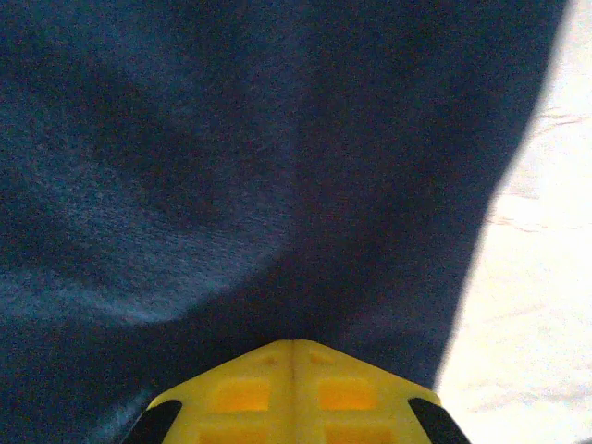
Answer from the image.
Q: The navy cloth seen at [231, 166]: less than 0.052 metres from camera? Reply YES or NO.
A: NO
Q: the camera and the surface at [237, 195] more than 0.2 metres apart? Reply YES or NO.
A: NO
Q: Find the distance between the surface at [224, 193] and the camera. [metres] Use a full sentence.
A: The surface at [224, 193] is at a depth of 0.096 metres.
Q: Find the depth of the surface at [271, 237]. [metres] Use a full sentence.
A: The camera sees the surface at [271, 237] at a depth of 0.101 metres.
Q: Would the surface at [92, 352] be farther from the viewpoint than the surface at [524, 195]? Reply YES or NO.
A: NO
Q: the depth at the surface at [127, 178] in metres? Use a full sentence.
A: Along the camera's viewing axis, the surface at [127, 178] is 0.088 metres out.
